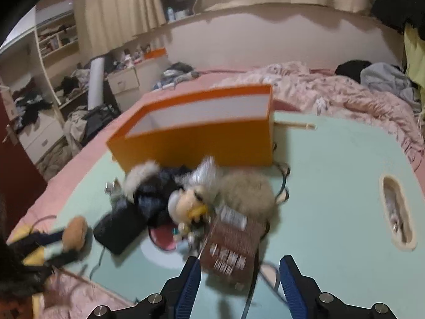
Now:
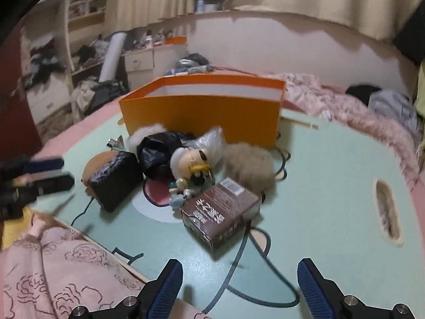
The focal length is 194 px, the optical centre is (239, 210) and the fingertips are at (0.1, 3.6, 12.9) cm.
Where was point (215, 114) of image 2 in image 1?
[204, 141]
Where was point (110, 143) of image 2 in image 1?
[108, 187]
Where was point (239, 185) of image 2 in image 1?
[242, 215]
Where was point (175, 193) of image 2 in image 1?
[180, 239]
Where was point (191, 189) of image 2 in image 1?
[195, 232]
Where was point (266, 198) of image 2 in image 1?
[271, 227]
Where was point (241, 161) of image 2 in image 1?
[238, 196]
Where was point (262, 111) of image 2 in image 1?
[250, 130]
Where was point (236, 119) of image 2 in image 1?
[226, 143]
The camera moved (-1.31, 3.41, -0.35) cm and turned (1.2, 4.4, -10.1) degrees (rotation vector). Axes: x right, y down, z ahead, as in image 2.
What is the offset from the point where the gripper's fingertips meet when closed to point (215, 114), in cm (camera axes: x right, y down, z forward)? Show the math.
Match in image 1: (204, 141)
Lens distortion: too large to triangulate
Estimated depth ≈ 21.1 cm
Right of the camera ≈ -3.0 cm
Down from the camera ≈ -11.6 cm
From the fingertips = (right, down, depth) - fingertips = (-3.0, -11.6, 21.1) - (0.1, 3.6, 12.9) = (-3.1, -15.2, 8.2) cm
Would the fingertips close on that exact spot? no
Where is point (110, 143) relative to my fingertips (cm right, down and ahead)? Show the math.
Match in image 1: (108, 187)
Lens distortion: too large to triangulate
Estimated depth ≈ 22.0 cm
Right of the camera ≈ -18.5 cm
Down from the camera ≈ -9.6 cm
From the fingertips = (right, down, depth) - fingertips = (-18.5, -9.6, 22.0) - (0.1, 3.6, 12.9) = (-18.6, -13.2, 9.1) cm
Would the fingertips close on that exact spot? no
